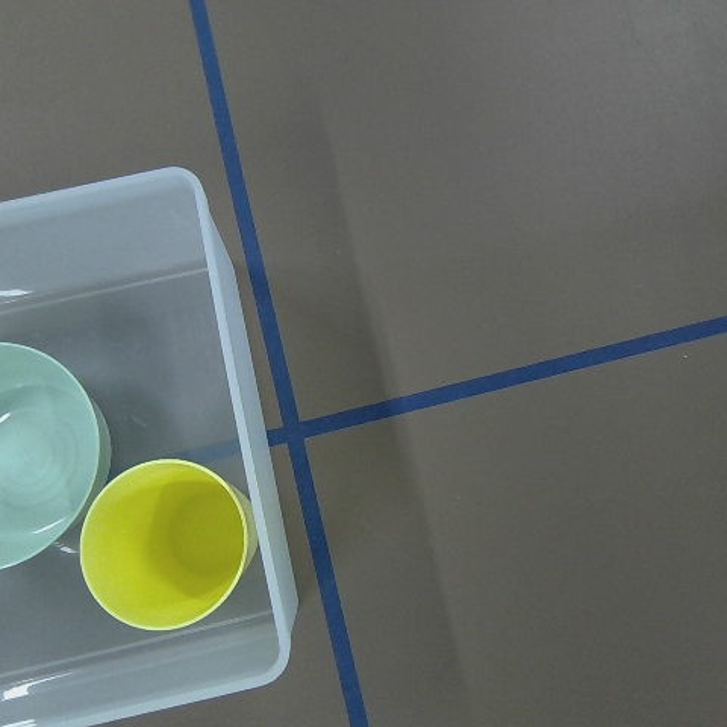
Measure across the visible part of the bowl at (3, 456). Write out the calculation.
Actual size: about 11.8 cm
Opposite edges: (18, 346), (18, 562)
Size in pixels = 562 - 346 = 216 px
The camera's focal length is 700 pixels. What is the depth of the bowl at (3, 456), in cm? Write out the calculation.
Distance from the camera = focal length * actual size / size in pixels = 700 * 11.8 / 216 = 38.2 cm
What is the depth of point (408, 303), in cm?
43.4
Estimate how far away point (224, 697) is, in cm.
39.3
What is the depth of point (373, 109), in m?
0.455
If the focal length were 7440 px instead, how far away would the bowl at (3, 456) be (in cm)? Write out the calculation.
Distance from the camera = focal length * actual size / size in pixels = 7440 * 11.8 / 216 = 406.4 cm
